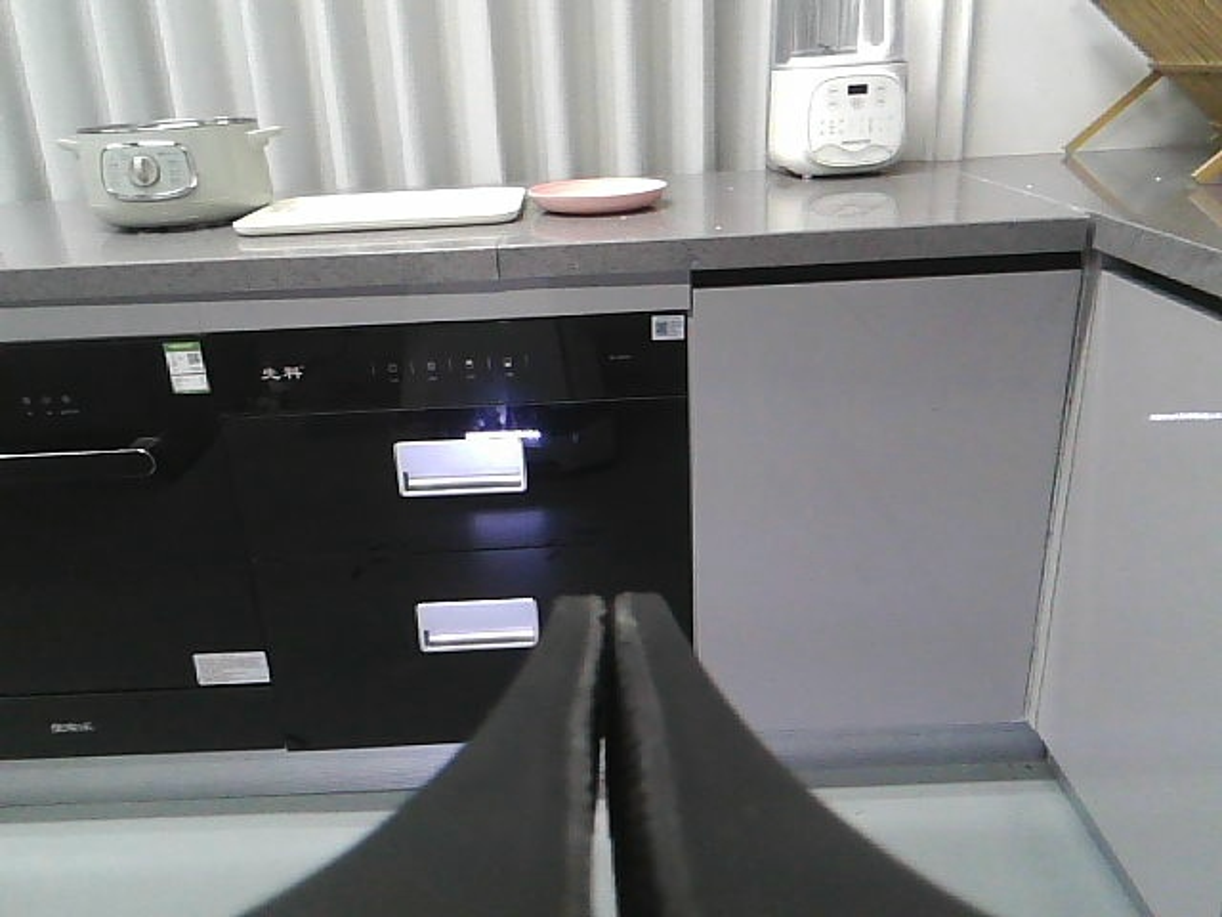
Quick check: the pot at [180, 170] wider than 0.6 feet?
No

